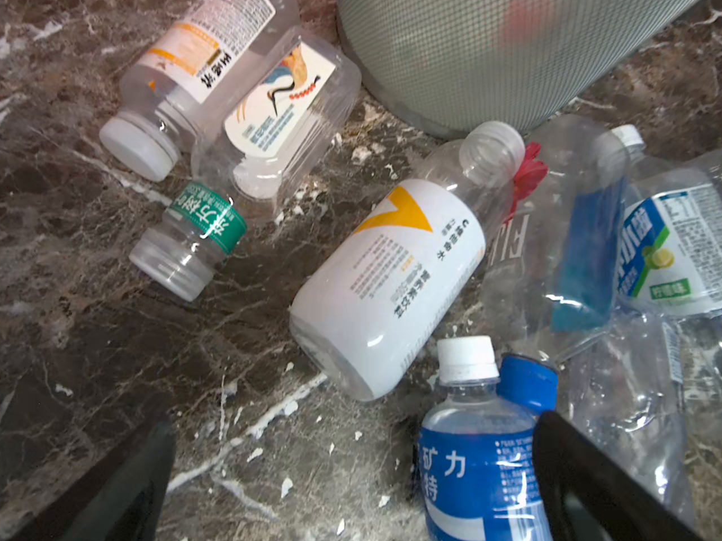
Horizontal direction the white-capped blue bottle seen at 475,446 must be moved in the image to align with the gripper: left.
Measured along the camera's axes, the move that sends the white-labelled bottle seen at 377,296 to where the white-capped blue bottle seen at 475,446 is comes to 0.045 m right, 0.064 m down and 0.004 m back.
